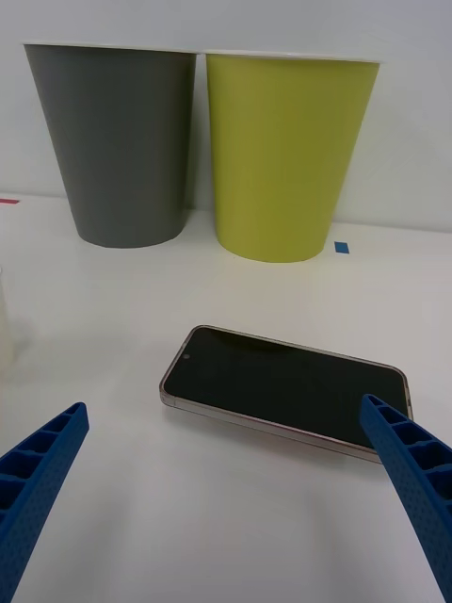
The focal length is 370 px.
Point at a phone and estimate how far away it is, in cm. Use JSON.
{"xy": [287, 390], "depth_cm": 24.7}
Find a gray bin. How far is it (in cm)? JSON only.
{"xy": [121, 138], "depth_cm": 41.9}
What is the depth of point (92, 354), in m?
0.322
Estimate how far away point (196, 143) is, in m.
0.570
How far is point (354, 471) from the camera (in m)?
0.240
